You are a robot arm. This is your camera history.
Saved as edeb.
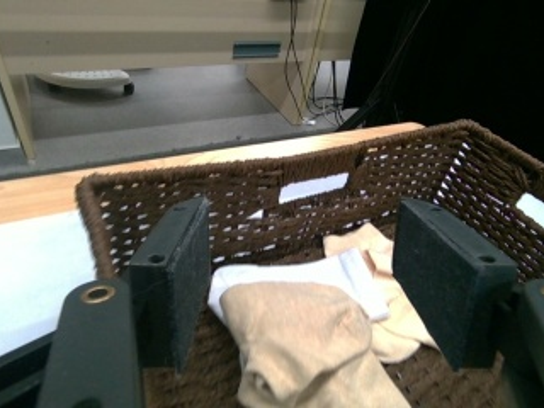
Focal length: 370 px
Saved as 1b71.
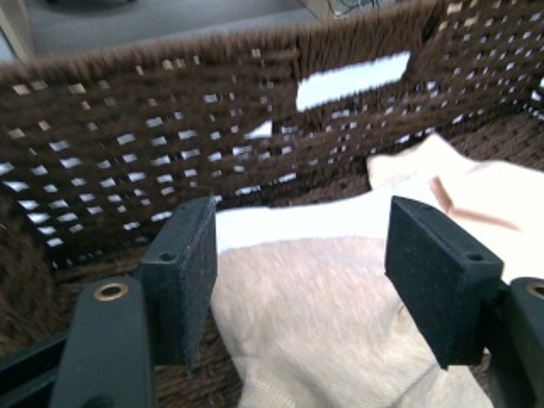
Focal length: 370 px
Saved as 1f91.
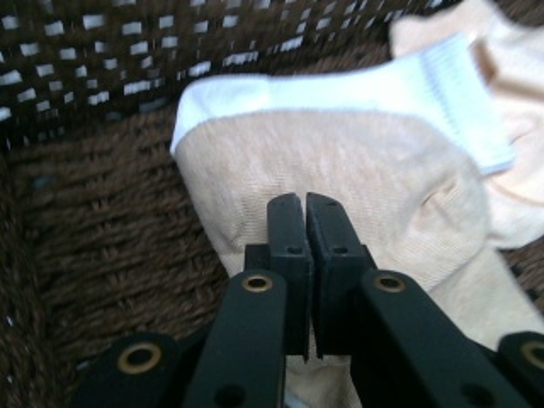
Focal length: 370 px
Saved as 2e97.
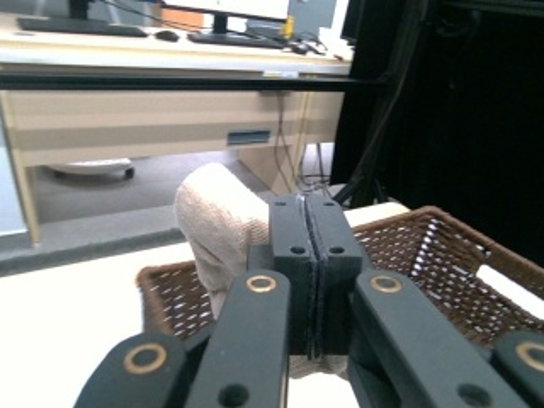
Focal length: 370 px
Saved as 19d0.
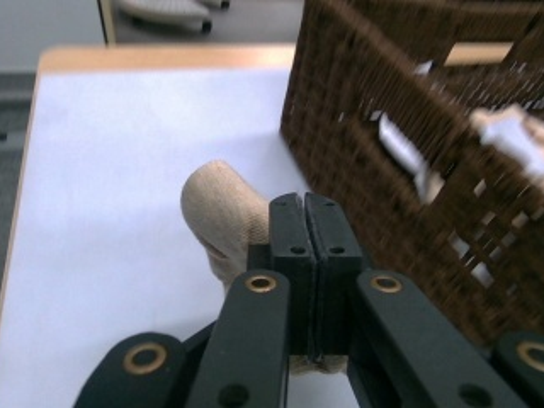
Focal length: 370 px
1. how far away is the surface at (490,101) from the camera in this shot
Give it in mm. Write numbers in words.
three hundred eighty-eight millimetres
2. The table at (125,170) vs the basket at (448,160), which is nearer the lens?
the basket
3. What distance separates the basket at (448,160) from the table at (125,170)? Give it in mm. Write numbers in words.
two hundred nineteen millimetres
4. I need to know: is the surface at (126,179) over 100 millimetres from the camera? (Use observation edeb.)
yes
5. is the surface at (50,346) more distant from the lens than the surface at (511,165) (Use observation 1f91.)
no
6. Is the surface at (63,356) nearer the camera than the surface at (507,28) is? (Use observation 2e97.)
yes
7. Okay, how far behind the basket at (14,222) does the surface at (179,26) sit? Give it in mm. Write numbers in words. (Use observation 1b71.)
one thousand three hundred sixty-eight millimetres
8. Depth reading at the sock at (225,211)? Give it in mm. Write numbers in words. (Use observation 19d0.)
one hundred eighteen millimetres
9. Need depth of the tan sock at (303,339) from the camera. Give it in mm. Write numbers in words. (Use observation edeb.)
two hundred forty-one millimetres
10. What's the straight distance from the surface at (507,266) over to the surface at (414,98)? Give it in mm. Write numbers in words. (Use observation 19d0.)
eighty-four millimetres
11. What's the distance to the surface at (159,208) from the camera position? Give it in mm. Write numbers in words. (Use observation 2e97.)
one thousand seven hundred sixty-five millimetres
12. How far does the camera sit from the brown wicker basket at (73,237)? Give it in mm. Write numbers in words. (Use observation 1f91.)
one hundred fifty-two millimetres
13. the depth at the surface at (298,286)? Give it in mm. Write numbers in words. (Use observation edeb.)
two hundred eighty-three millimetres
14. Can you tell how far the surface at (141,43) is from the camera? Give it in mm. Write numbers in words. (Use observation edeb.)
one thousand three hundred thirteen millimetres
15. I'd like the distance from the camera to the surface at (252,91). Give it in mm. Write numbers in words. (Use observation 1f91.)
one hundred seventy-five millimetres
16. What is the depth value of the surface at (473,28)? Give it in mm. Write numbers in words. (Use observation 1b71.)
two hundred seventeen millimetres
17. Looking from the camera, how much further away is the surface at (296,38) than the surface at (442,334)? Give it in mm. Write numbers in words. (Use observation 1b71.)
ninety-three millimetres
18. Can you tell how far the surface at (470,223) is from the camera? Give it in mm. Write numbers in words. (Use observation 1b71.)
two hundred eighteen millimetres
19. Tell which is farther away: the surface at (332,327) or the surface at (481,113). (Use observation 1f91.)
the surface at (481,113)
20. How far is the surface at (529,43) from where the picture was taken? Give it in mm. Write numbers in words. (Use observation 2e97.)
one thousand one hundred thirteen millimetres
